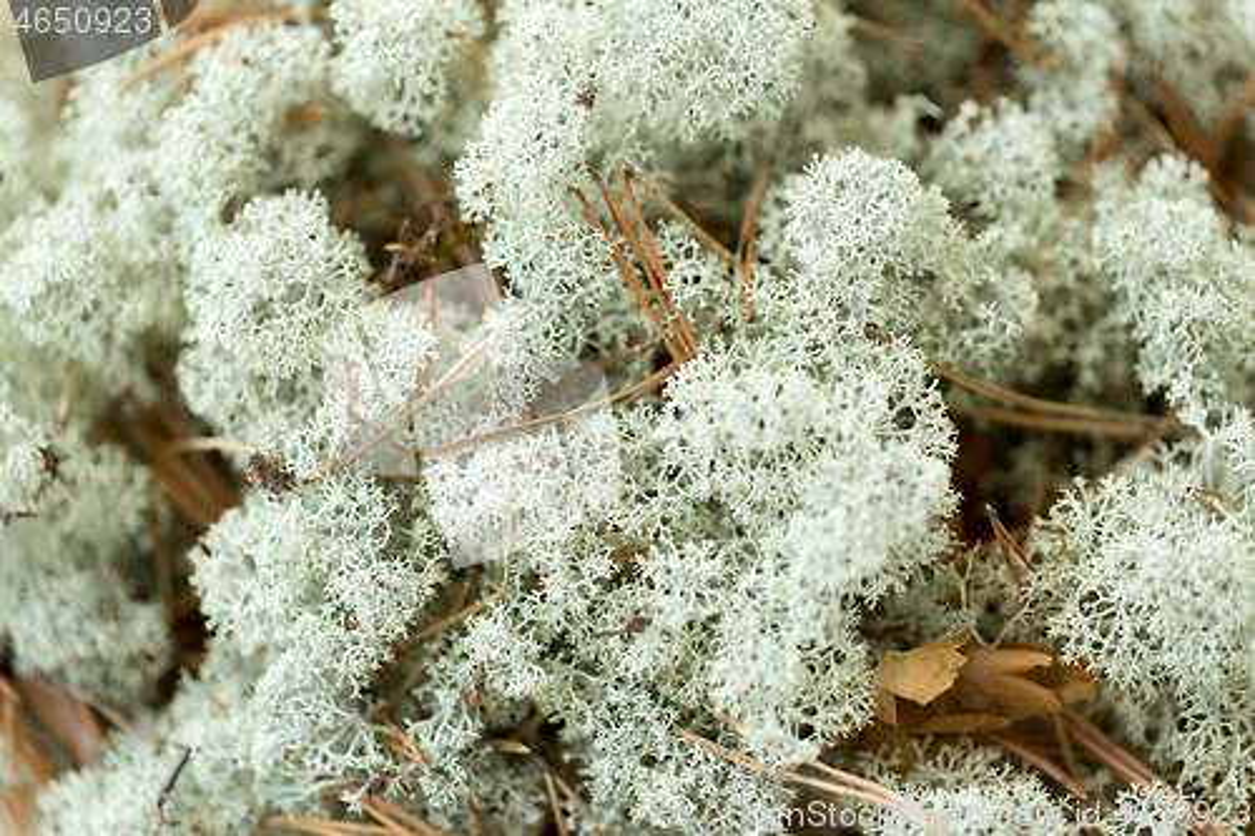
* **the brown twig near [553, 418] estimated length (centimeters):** 4.8
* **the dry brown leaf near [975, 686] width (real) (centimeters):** 1.7
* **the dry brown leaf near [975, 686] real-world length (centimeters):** 3.8
